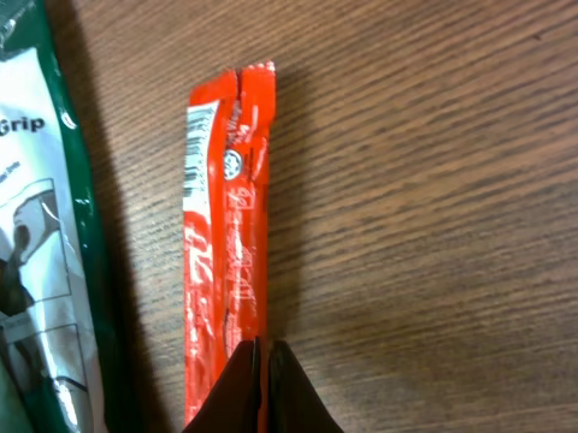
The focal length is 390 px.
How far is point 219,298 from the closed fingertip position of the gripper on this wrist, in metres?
0.020

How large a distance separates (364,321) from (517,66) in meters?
0.076

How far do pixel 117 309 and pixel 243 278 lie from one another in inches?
2.12

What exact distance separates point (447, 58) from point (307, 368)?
0.094 metres

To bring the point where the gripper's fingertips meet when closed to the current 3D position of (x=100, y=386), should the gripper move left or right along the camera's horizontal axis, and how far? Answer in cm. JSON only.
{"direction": "left", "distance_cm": 5.1}

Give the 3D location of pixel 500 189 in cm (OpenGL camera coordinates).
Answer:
(5.3, 0.7, -10.1)

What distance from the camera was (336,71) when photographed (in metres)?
0.113

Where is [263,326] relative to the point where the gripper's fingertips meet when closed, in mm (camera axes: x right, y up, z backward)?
(0, 5, -9)

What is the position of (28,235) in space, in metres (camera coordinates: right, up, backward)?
(-0.085, -0.006, -0.121)

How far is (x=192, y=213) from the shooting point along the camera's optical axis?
0.108m

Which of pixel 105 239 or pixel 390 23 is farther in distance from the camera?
pixel 105 239

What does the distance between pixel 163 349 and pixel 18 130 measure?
8.7 centimetres

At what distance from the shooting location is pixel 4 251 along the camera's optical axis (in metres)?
0.122

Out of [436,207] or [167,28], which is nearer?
[436,207]

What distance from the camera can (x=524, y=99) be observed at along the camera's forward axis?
0.100 metres

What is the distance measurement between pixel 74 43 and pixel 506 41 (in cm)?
13.9

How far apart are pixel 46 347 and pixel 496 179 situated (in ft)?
0.448

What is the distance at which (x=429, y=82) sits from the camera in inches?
4.17

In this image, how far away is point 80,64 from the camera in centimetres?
13.6

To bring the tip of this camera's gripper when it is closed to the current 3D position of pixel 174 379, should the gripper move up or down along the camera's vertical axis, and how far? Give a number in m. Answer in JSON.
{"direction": "down", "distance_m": 0.019}

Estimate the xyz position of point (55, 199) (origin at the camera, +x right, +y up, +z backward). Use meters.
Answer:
(-0.075, 0.006, -0.120)

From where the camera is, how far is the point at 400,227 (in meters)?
0.108

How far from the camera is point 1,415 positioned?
113mm

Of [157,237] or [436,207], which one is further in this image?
[157,237]

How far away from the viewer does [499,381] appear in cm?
10.0
